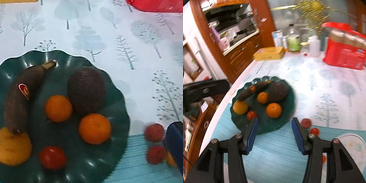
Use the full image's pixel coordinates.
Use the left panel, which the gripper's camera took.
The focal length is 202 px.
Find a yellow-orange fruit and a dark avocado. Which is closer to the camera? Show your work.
Yellow-orange fruit: at (12, 147), depth ≈ 22.1 cm
Dark avocado: at (86, 90), depth ≈ 28.3 cm
Depths: 22.1 < 28.3
Closer: yellow-orange fruit
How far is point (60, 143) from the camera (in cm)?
27.9
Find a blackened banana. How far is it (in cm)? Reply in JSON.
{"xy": [23, 96], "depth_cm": 26.7}
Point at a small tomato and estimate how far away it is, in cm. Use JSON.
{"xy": [52, 157], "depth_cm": 24.2}
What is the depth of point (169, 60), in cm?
42.6
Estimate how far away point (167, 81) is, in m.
0.388
